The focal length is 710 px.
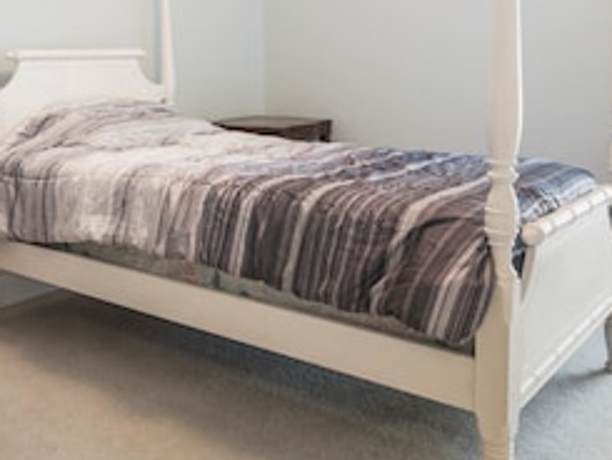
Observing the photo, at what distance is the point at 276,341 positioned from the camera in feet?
6.92

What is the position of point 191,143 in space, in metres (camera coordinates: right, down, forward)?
(-0.47, -0.36, 2.84)

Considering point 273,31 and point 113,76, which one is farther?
point 273,31

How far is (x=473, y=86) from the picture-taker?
3674 millimetres

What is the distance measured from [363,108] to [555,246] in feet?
7.49

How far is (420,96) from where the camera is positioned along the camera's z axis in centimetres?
387

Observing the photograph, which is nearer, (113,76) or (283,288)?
(283,288)

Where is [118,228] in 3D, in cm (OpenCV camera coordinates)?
(-62, -1, 233)

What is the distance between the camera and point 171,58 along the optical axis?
3.52 m

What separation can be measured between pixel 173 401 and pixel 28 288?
4.23ft

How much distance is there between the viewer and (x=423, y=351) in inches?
72.3

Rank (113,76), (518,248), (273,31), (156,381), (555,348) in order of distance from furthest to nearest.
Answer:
(273,31)
(113,76)
(156,381)
(555,348)
(518,248)

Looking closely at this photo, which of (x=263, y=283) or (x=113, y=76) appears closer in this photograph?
(x=263, y=283)

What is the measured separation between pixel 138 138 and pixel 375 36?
1713 mm

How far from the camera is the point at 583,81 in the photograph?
11.1 ft

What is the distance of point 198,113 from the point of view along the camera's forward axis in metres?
4.04

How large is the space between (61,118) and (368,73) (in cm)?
184

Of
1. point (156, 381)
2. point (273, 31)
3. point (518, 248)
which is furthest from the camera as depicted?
point (273, 31)

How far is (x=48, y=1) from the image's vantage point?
312 cm

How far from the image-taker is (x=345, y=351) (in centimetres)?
197

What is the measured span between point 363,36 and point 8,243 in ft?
7.37

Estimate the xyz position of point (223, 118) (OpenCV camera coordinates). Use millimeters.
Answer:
(-501, -679, 4165)

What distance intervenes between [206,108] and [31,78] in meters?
1.26
